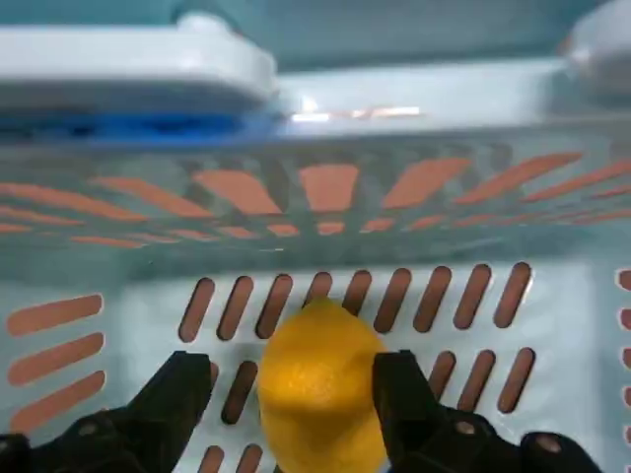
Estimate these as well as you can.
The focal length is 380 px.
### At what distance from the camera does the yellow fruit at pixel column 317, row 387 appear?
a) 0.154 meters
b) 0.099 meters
a)

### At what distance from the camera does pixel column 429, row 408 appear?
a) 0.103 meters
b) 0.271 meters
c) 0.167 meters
a)

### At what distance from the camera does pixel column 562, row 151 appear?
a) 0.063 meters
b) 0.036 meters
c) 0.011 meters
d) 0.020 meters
a)

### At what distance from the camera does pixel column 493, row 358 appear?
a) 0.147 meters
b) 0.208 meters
b)

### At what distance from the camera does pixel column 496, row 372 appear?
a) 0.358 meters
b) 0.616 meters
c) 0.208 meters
c)

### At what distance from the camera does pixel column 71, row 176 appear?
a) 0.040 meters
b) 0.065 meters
b)

